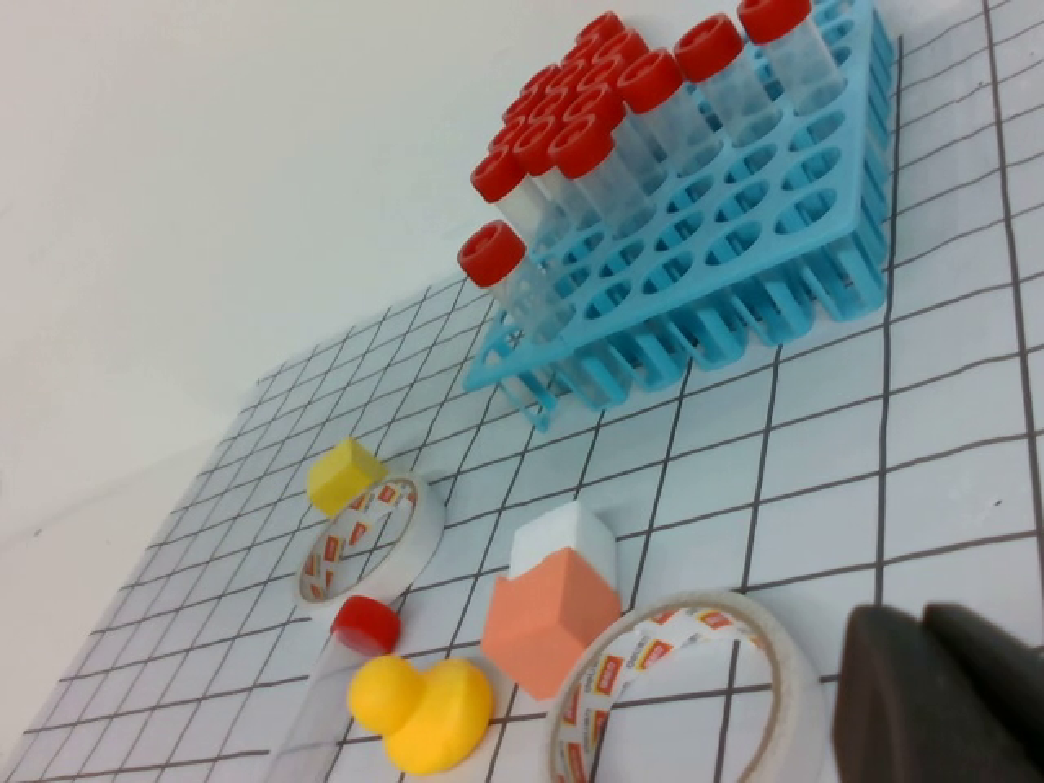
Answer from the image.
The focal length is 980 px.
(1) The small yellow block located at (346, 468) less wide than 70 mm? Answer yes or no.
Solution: yes
